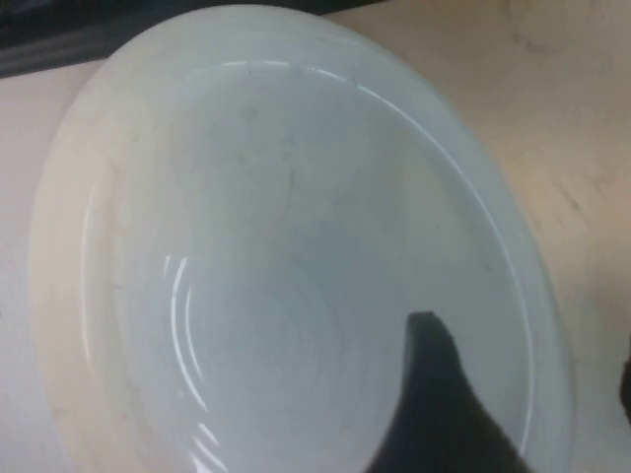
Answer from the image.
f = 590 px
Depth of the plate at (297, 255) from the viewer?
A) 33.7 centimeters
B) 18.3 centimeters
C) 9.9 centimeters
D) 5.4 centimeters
B

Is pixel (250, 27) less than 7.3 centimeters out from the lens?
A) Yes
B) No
B

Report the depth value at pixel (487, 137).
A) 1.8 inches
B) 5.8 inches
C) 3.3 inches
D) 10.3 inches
B

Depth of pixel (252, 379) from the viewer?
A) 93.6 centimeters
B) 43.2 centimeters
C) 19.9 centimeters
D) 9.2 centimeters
C

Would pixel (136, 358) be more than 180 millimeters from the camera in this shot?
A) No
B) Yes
B

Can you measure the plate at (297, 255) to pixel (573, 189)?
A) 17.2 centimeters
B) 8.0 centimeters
B

